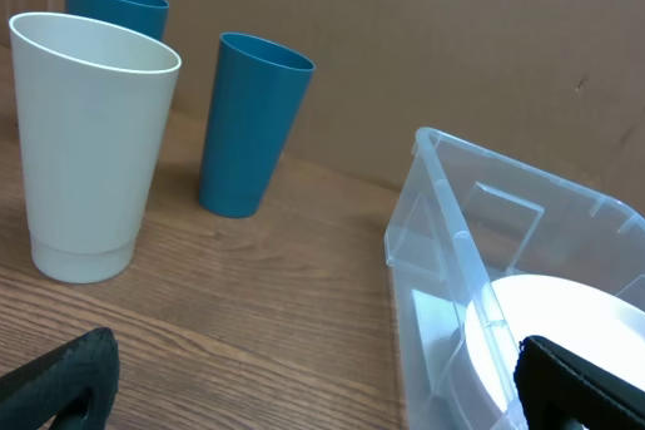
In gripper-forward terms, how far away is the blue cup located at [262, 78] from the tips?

28 cm

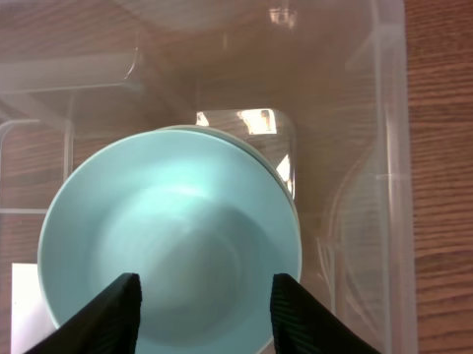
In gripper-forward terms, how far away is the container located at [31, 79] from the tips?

21 cm

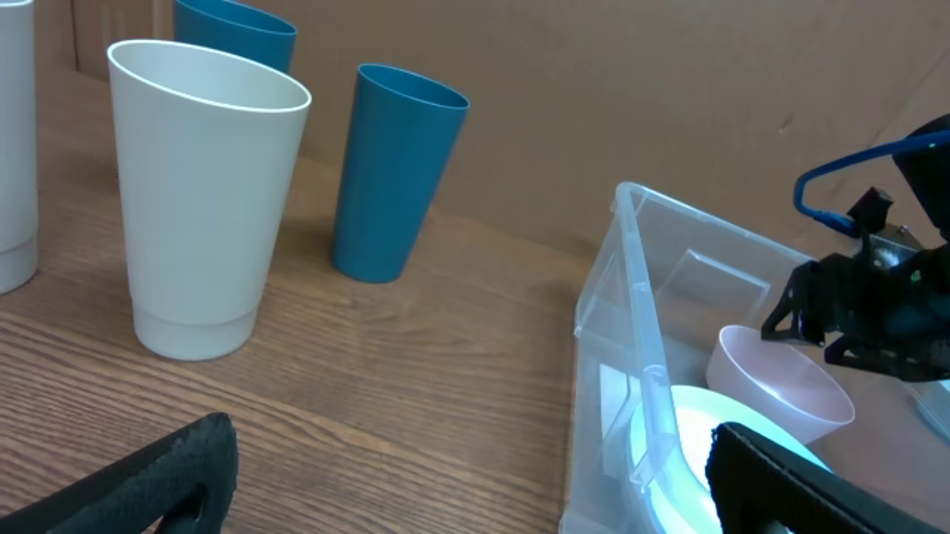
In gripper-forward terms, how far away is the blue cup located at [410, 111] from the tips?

28 cm

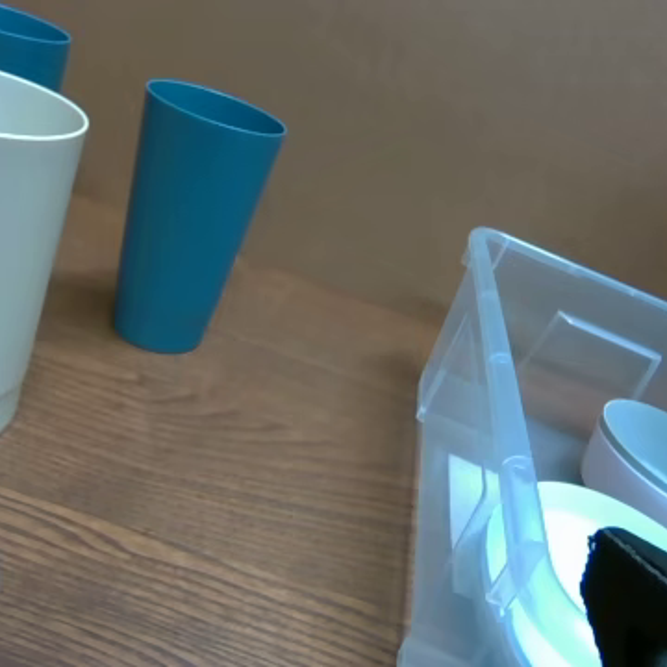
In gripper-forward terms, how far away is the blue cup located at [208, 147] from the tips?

28 cm

